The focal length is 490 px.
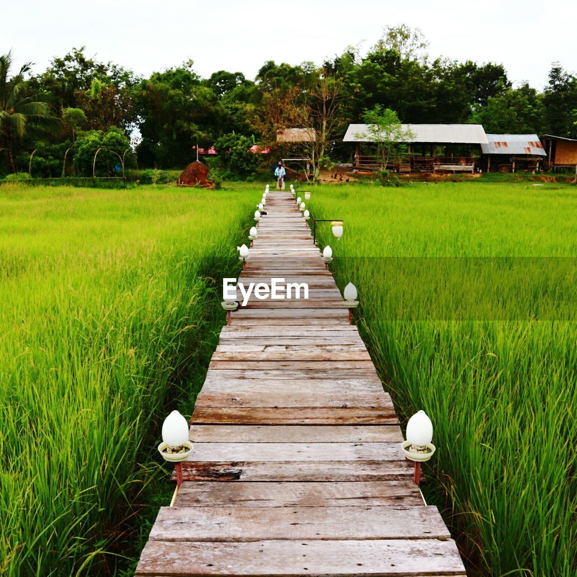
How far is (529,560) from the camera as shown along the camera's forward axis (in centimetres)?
153

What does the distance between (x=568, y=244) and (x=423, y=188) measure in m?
11.5

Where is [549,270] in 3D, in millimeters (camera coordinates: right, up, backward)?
(2368, 161, -4449)

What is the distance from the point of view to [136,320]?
3.04 m

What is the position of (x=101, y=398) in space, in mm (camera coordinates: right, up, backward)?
(-811, -476, -2131)

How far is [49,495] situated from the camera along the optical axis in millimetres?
1547

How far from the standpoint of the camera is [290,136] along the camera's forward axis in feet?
76.5

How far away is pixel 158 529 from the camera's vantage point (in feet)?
5.27

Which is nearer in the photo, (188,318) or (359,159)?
(188,318)

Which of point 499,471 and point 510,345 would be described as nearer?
point 499,471

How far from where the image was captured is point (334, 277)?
544cm

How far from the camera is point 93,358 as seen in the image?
8.09 ft

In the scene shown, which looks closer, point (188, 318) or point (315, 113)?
point (188, 318)

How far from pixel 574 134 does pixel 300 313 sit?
33258 mm

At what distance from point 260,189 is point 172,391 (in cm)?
1662

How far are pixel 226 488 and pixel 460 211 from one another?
852 centimetres

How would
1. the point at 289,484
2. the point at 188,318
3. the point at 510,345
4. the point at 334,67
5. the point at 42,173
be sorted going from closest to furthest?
the point at 289,484, the point at 510,345, the point at 188,318, the point at 42,173, the point at 334,67

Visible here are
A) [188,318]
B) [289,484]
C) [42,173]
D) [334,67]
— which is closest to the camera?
[289,484]

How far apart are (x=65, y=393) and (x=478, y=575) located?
1686 mm

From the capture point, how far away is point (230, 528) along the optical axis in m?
1.61

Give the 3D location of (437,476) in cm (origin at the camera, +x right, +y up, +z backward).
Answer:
(63, -79, -206)

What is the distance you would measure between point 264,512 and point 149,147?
29912 mm

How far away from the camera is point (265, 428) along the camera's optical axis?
2275mm
